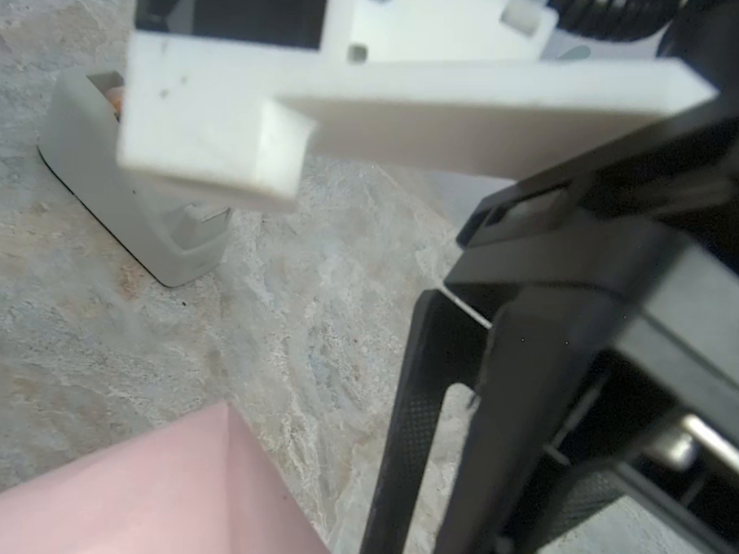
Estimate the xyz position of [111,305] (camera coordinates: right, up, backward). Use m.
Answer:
(-0.138, -0.014, -0.274)

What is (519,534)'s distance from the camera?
8.0 centimetres

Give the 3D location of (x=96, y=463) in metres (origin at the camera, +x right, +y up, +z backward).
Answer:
(-0.050, -0.032, -0.090)

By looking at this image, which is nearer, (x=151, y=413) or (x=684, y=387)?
(x=684, y=387)

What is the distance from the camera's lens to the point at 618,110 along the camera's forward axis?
0.089m

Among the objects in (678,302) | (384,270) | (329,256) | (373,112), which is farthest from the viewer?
(384,270)

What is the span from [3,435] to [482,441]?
0.691 ft

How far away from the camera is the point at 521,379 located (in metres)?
0.081

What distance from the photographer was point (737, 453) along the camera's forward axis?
0.074 metres

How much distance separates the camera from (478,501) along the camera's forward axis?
0.081m

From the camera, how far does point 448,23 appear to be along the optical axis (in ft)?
0.343

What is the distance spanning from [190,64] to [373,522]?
0.103 m

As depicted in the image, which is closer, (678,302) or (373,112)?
(678,302)

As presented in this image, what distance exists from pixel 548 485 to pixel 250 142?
0.065 meters

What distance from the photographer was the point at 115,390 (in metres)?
0.246

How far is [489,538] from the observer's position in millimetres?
80

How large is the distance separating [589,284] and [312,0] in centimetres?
5.7

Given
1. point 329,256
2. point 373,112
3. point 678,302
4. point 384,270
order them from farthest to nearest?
point 384,270, point 329,256, point 373,112, point 678,302

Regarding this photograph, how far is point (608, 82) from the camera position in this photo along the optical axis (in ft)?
0.294

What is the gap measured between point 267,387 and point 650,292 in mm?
257

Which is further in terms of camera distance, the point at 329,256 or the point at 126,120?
the point at 329,256

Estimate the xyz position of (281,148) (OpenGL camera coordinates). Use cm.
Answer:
(-1.5, 1.9, -9.1)

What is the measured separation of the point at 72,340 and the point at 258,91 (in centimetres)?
21.2
